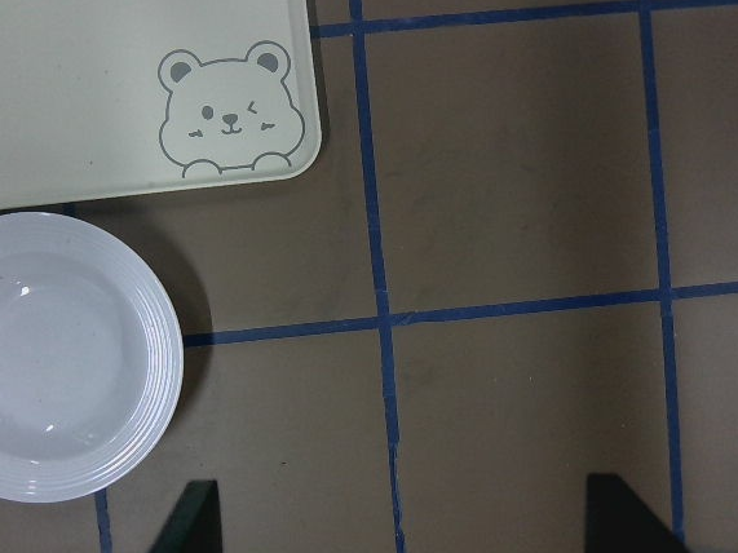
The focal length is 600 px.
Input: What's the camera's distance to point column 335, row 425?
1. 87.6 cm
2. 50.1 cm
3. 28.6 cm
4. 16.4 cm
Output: 2
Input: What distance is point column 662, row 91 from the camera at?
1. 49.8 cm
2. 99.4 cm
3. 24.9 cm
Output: 1
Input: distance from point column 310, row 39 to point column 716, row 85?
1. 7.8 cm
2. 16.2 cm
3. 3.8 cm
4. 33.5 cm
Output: 4
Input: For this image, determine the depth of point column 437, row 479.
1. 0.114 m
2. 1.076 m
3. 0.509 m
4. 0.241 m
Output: 3
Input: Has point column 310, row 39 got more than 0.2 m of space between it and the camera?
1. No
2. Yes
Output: 2
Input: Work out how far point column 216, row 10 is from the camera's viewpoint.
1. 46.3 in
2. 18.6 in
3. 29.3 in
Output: 2
